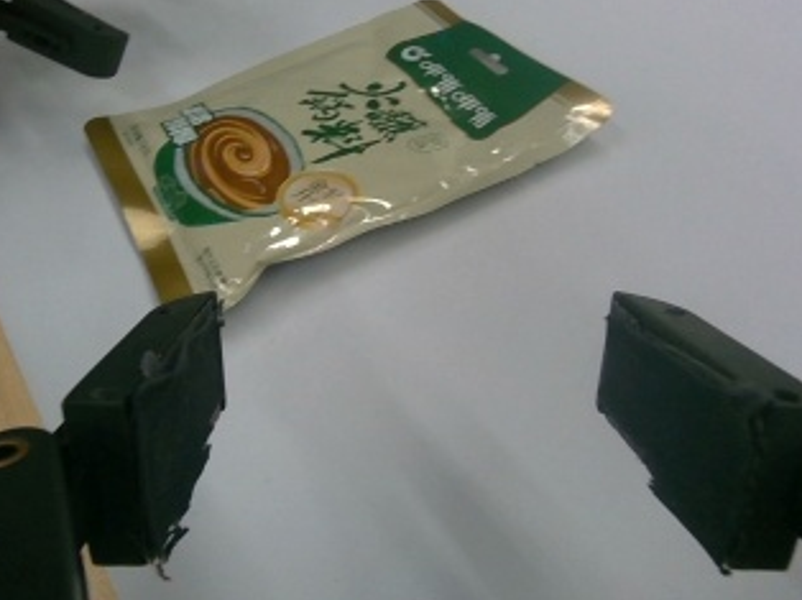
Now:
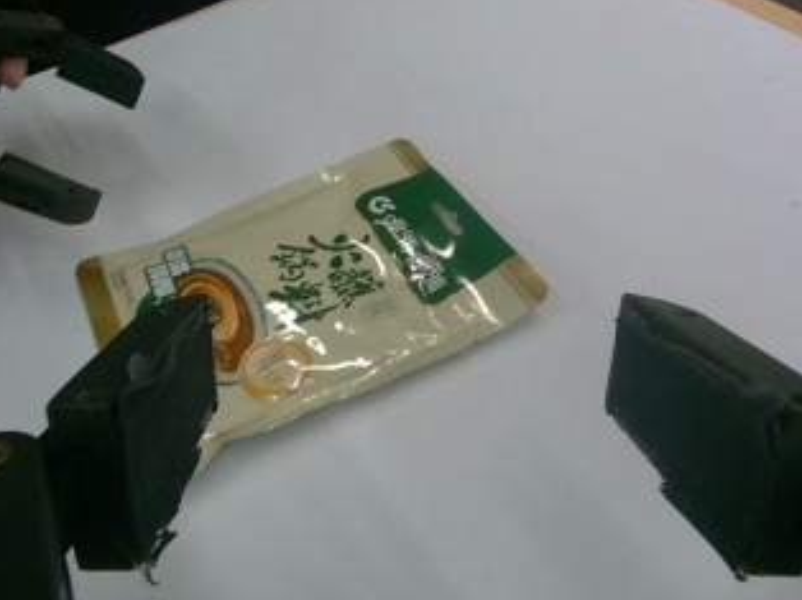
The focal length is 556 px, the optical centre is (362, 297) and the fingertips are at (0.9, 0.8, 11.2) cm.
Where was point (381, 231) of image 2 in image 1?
[418, 75]
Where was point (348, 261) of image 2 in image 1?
[386, 104]
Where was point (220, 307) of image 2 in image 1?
[250, 147]
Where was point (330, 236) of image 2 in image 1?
[363, 84]
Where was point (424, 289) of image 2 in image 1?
[471, 125]
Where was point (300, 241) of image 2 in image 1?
[330, 87]
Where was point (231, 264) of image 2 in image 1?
[257, 109]
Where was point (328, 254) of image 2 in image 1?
[362, 98]
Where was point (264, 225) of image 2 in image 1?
[289, 78]
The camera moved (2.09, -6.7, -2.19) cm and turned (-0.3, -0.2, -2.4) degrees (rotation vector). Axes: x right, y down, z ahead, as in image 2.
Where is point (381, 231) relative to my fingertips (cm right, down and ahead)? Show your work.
In image 1: (418, 75)
Lens distortion: small
Corrected for the turn = (418, 75) rotated by (0.3, 0.2, 2.4) degrees = (429, 74)
Parallax in y = 74 - 231 = -157 px
Pixels from centre = 74 - 297 = -223 px
Depth = (focal length * move down - pixels from centre * move ahead) / parallax = (556 * (-6.7) - (-223) * (-2.19)) / (-157) = (-3725.2 - 488.37) / (-157) = -4213.57 / (-157) = 26.8 cm
Right of the camera = (x - centre x) * depth / focal length = (381 - 362) * 26.8 / 556 = 0.9 cm
Down from the camera = (y - centre y) * depth / focal length = (231 - 297) * 26.8 / 556 = -3.2 cm
From the fingertips = (right, down, depth) - fingertips = (0.9, -3.2, 26.8) - (0.9, 0.8, 11.2) = (0.0, -4.0, 15.6) cm
Between the fingers? no
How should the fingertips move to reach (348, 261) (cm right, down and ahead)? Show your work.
In image 1: (386, 104)
Lens distortion: small
Corrected for the turn = (386, 104) rotated by (0.3, 0.2, 2.4) degrees = (396, 102)
Parallax in y = 102 - 261 = -159 px
Pixels from centre = 102 - 297 = -195 px
Depth = (focal length * move down - pixels from centre * move ahead) / parallax = (556 * (-6.7) - (-195) * (-2.19)) / (-159) = (-3725.2 - 427.05) / (-159) = -4152.25 / (-159) = 26.1 cm
Right of the camera = (x - centre x) * depth / focal length = (348 - 362) * 26.1 / 556 = -0.7 cm
Down from the camera = (y - centre y) * depth / focal length = (261 - 297) * 26.1 / 556 = -1.7 cm
From the fingertips = (right, down, depth) - fingertips = (-0.7, -1.7, 26.1) - (0.9, 0.8, 11.2) = (-1.6, -2.5, 14.9) cm
Between the fingers? no
